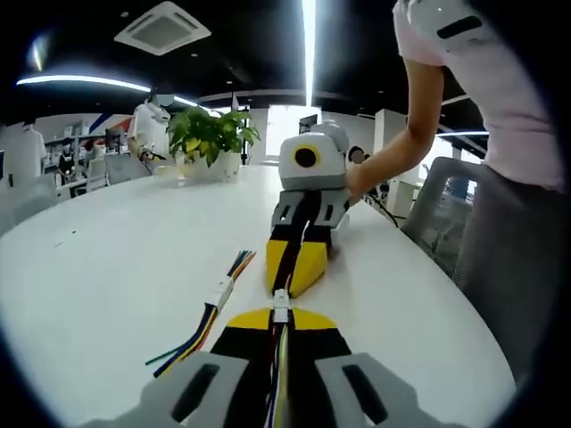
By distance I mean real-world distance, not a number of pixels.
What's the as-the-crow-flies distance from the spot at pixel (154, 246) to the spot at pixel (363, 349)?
Approximately 9.5 inches.
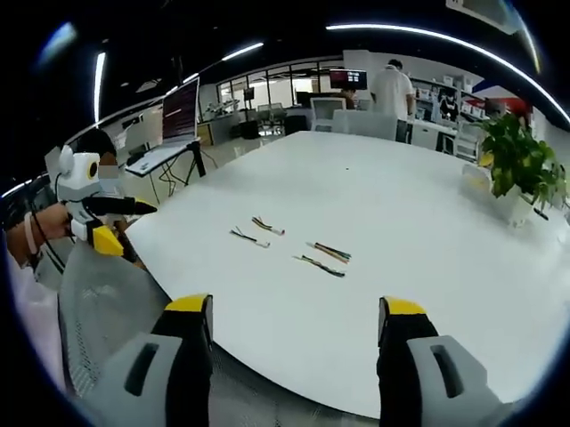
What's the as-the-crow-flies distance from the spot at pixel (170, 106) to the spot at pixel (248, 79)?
Approximately 226.2 inches.
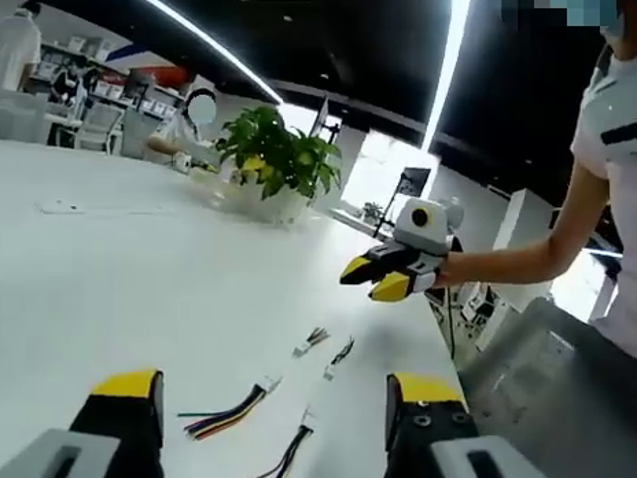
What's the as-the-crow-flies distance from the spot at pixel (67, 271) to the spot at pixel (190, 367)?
Approximately 5.8 inches.
